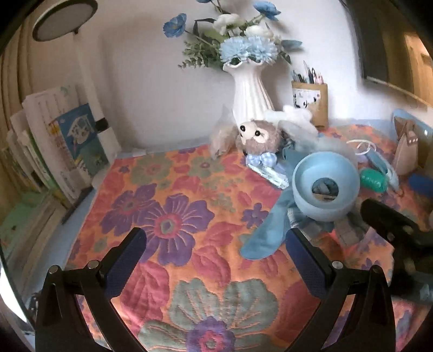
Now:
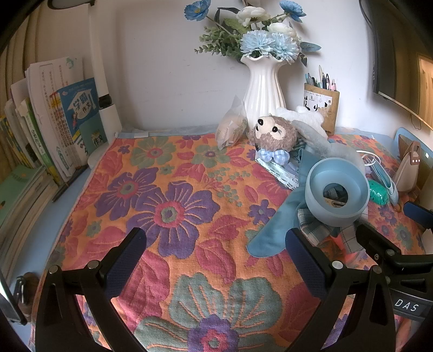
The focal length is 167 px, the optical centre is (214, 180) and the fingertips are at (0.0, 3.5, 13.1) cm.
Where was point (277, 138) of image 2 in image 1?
[261, 141]
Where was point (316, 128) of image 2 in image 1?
[303, 125]
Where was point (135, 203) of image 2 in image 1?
[137, 218]
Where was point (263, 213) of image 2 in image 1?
[257, 216]
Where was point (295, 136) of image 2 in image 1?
[278, 137]
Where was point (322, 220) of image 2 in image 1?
[312, 216]
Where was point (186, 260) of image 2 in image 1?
[183, 266]
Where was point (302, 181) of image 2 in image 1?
[290, 180]
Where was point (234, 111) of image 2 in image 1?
[224, 120]
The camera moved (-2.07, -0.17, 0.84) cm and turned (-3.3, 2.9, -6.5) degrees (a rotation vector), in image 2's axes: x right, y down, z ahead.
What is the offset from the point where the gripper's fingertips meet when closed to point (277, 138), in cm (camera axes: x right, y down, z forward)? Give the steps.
Match in image 1: (261, 141)
Lens distortion: too large to triangulate
Depth by eye ≈ 17.0 cm
Right of the camera ≈ 6.9 cm
Down from the camera ≈ -4.7 cm
Offset = (right, down, depth) - fingertips = (6.9, -4.7, 17.0) - (0.0, 3.5, 13.1) = (6.9, -8.2, 3.9) cm
Between the fingers? no
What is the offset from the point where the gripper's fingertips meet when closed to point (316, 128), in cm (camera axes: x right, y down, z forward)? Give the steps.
Match in image 1: (303, 125)
Lens distortion: too large to triangulate
Depth by eye ≈ 23.1 cm
Right of the camera ≈ 17.0 cm
Down from the camera ≈ -8.8 cm
Offset = (right, down, depth) - fingertips = (17.0, -8.8, 23.1) - (0.0, 3.5, 13.1) = (17.0, -12.3, 10.0) cm
Between the fingers? no
